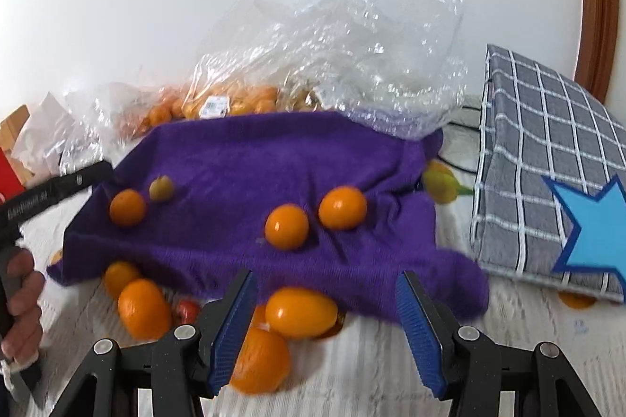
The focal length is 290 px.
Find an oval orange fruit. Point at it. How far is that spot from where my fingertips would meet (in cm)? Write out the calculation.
Where the fingertips would meet: at (329, 282), depth ~ 12.9 cm
Oval orange fruit: at (287, 226), depth ~ 20.3 cm
Forward = object depth - fingertip depth = 20.3 - 12.9 = 7.4 cm
Right of the fingertips ~ -2.8 cm
Down from the fingertips ~ -2.0 cm
Total distance = sqrt(forward**2 + right**2 + down**2) = sqrt(7.4**2 + (-2.8)**2 + (-2.0)**2) = 8.2 cm
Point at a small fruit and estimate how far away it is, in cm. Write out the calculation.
Pixel: (343, 209)
Edge pixels: (318, 208), (366, 208)
Size in the image = 366 - 318 = 48 px
True size ~ 3.6 cm
Depth = focal length * true size / size in the image = 290 * 3.6 / 48 = 21.8 cm
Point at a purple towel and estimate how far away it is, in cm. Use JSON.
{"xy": [232, 168], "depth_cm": 30.6}
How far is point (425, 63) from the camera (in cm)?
27.0
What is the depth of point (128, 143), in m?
0.381
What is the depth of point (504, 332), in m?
0.149
